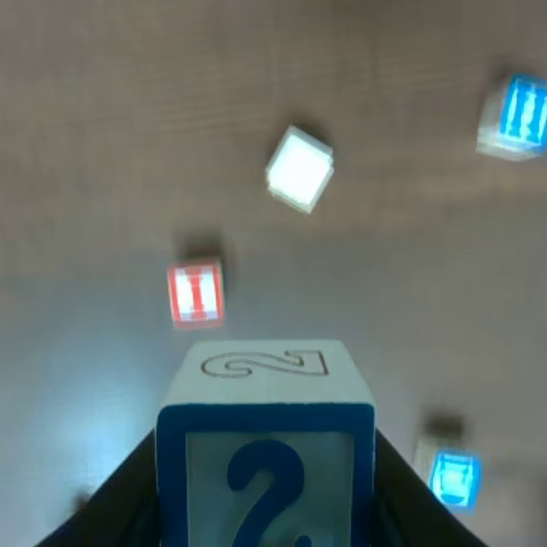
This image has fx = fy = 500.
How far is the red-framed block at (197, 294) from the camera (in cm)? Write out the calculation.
True span ~ 3.0 cm
Edge pixels: (170, 297), (222, 293)
Span in the image = sqrt((222 - 170)**2 + (297 - 293)**2) = 52 px
Distance from the camera = focal length * true span / span in the image = 500 * 3.0 / 52 = 28.8 cm
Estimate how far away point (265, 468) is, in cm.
7.2
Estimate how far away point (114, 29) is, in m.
0.31
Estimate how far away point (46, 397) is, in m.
0.33
